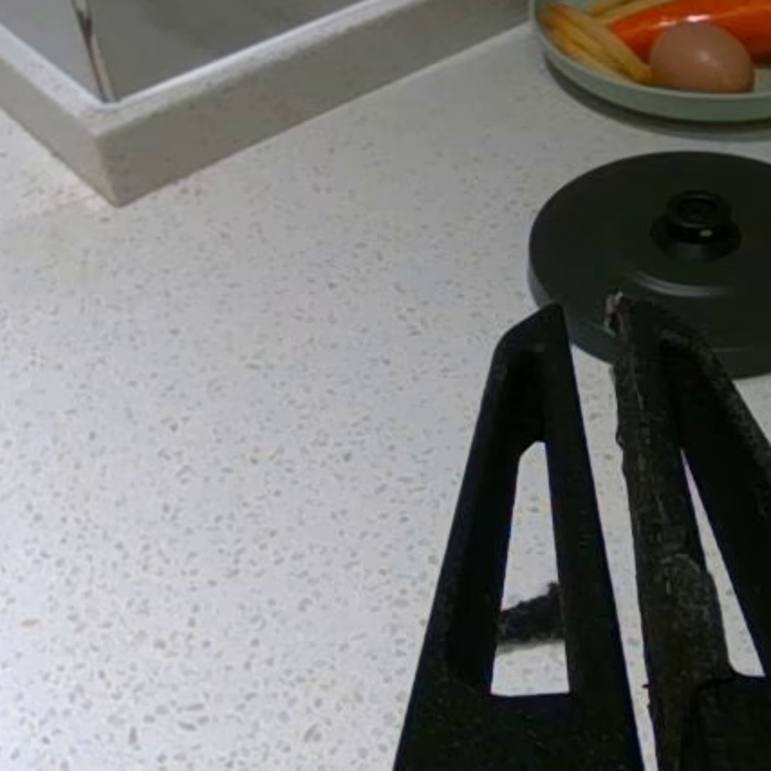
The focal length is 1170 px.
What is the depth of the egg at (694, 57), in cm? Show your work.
True size ≈ 4.8 cm
Edges: (650, 57), (750, 57)
Size in the image = 750 - 650 = 100 px
Depth = focal length × true size / size in the image = 1170 × 4.8 / 100 = 56.2 cm
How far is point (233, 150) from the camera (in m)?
0.58
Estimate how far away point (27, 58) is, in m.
0.58
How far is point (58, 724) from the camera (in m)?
0.36
